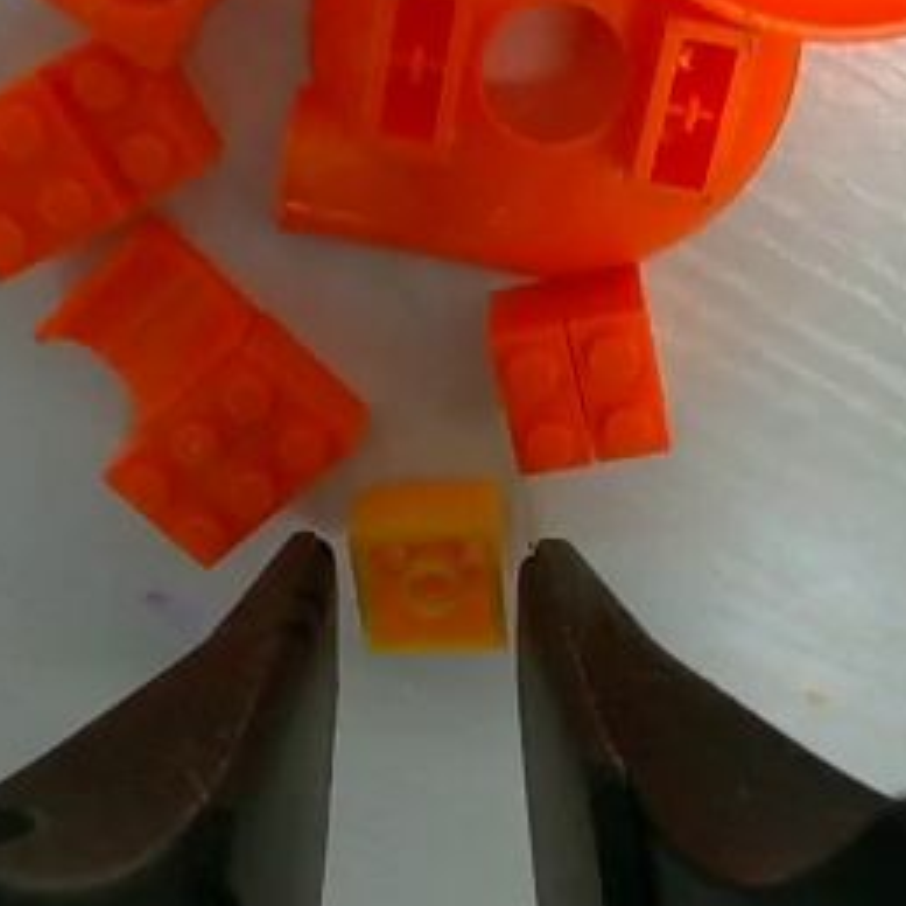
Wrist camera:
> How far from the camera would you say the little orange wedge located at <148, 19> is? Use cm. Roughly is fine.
approx. 12 centimetres
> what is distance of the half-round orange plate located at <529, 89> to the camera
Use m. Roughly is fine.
approx. 0.13 metres
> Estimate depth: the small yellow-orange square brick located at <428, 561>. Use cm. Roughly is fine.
approx. 15 centimetres
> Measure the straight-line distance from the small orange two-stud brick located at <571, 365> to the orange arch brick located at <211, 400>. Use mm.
approx. 38 millimetres
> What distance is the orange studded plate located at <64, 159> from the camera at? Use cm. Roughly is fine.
approx. 13 centimetres
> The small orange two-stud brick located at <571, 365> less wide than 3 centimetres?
yep
